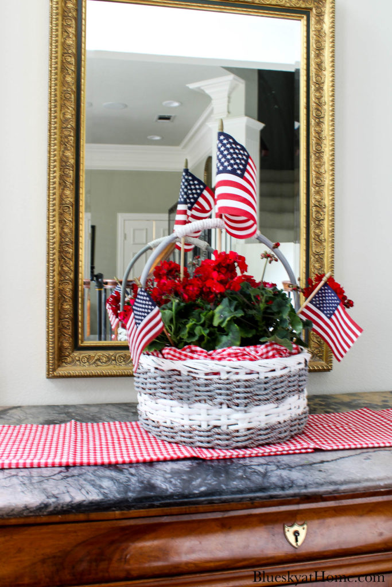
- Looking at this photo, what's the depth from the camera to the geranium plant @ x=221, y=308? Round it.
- 5ft
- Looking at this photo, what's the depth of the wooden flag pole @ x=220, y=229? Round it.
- 6ft
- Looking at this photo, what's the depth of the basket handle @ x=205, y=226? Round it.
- 5ft
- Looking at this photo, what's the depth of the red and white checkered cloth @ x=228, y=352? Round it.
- 5ft
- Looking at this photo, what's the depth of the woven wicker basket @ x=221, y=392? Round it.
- 5ft
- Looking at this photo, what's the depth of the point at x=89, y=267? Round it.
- 6ft
